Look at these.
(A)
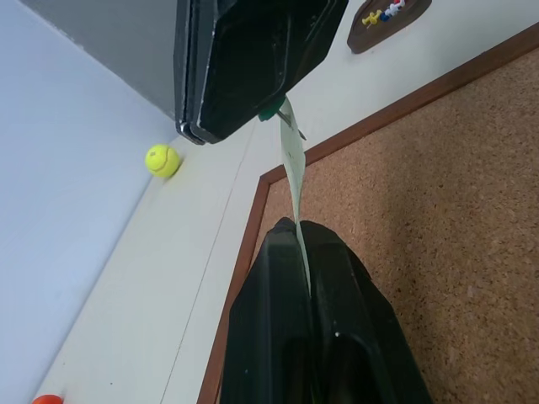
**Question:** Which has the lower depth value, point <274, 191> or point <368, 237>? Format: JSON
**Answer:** {"answer": "point <368, 237>"}

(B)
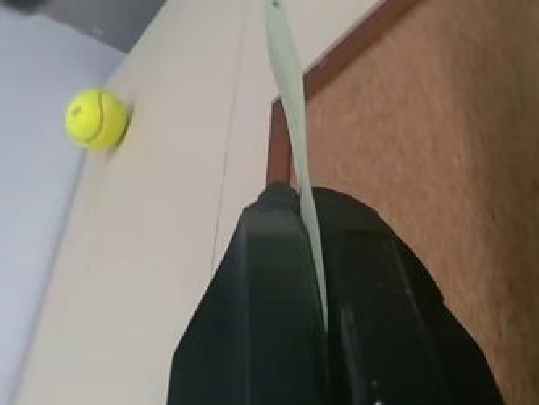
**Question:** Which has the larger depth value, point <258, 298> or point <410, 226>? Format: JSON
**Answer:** {"answer": "point <410, 226>"}

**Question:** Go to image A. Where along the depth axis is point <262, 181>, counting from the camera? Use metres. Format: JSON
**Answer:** {"answer_m": 0.325}

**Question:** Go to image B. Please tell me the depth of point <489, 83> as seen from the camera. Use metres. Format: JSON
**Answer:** {"answer_m": 0.195}

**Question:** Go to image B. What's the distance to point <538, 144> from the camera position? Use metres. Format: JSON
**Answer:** {"answer_m": 0.170}

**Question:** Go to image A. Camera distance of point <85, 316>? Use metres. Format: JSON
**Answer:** {"answer_m": 0.554}

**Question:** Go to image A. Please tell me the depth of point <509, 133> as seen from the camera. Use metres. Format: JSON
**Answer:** {"answer_m": 0.158}

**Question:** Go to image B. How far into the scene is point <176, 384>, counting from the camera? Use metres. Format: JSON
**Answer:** {"answer_m": 0.064}

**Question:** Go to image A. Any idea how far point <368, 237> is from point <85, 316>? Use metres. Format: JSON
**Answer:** {"answer_m": 0.547}

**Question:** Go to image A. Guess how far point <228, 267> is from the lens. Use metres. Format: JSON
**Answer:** {"answer_m": 0.304}

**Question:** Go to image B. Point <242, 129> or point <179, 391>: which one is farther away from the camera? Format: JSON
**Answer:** {"answer": "point <242, 129>"}

